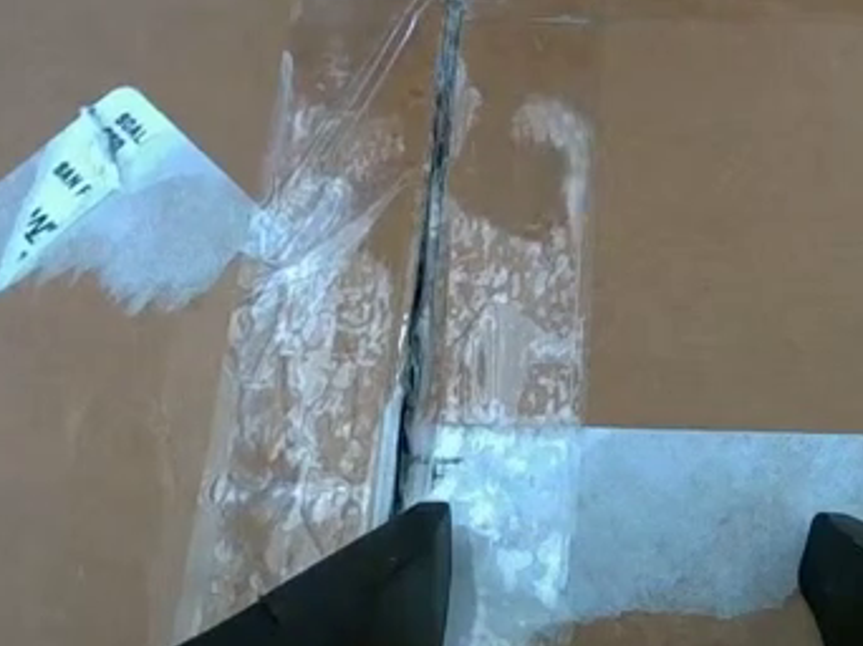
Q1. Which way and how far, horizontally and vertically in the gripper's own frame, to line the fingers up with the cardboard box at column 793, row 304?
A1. right 1.0 inches / up 1.1 inches

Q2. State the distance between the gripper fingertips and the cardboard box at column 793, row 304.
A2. roughly 1.8 inches

